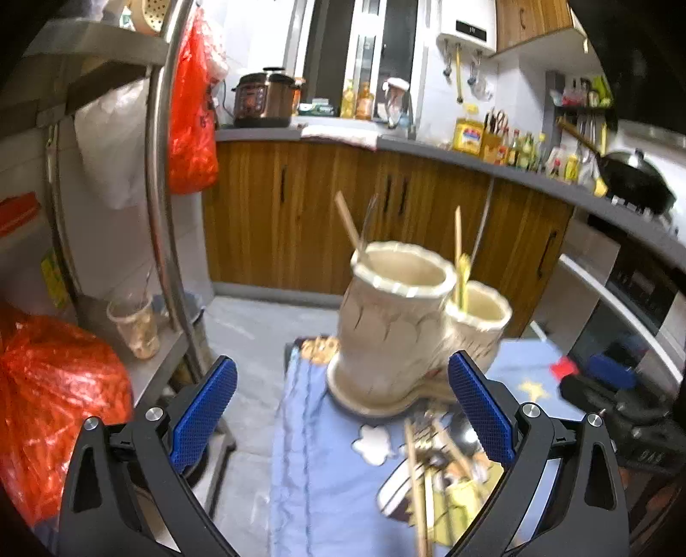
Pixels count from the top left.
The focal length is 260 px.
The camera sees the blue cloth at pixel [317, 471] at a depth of 18.3 cm.
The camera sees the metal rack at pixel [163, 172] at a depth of 26.4 cm.
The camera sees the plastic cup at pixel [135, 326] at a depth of 27.1 cm.
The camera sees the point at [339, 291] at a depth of 119.0 cm.
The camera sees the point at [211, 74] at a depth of 56.2 cm.
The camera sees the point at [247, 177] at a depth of 92.7 cm.
